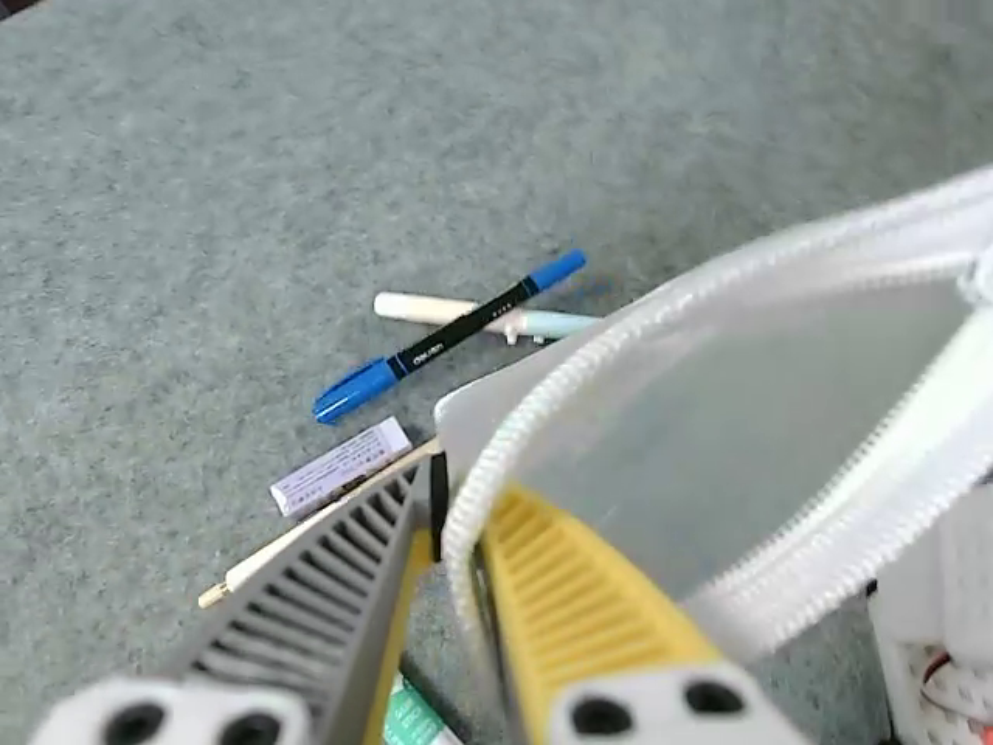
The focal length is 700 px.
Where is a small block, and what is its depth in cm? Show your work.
Position in the image: (343, 467)
Opposite edges: (277, 507), (404, 433)
Size in pixels = sqrt((404 - 277)^2 + (507 - 433)^2) = 147 px
Physical size ≈ 6.2 cm
Depth = focal length * physical size / size in pixels = 700 * 6.2 / 147 = 29.5 cm
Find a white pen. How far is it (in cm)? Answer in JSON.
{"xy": [411, 308], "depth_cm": 33.1}
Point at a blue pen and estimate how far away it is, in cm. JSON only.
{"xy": [452, 336], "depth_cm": 31.7}
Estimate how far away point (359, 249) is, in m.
0.350
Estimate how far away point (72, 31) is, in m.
0.411
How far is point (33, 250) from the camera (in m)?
0.356
